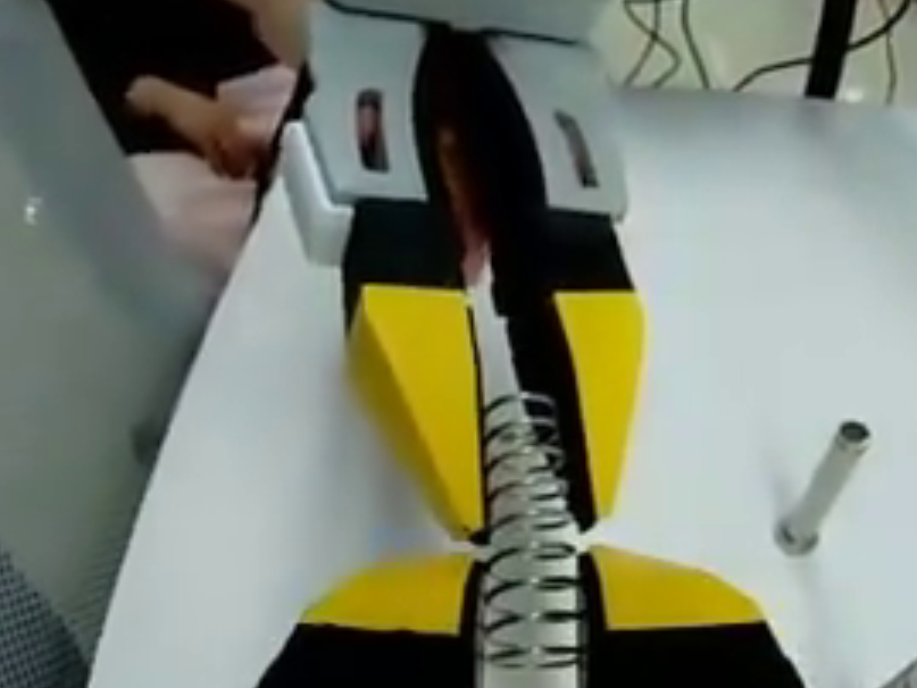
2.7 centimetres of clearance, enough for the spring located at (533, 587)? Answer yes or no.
Yes
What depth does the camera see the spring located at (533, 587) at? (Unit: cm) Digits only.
11.2
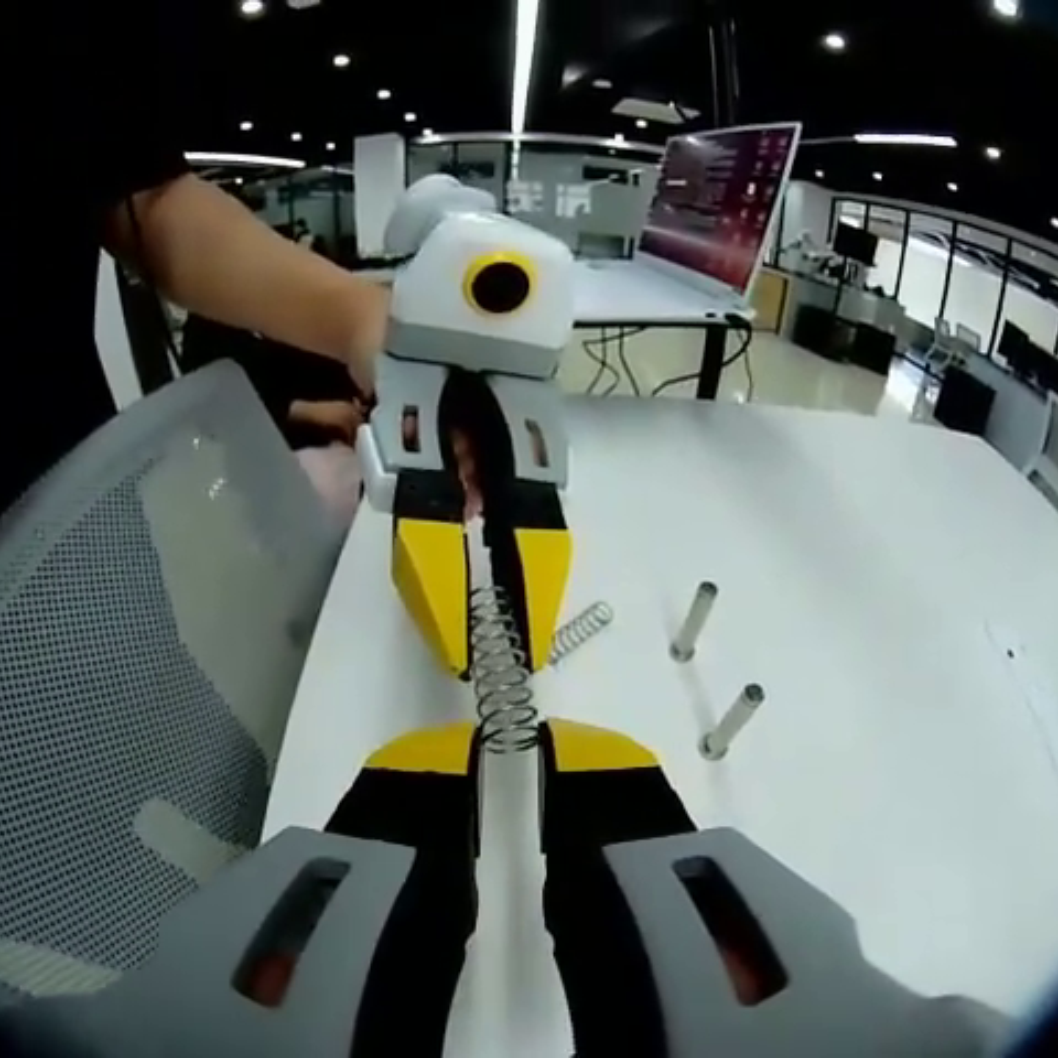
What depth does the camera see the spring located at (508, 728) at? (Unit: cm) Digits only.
12.2
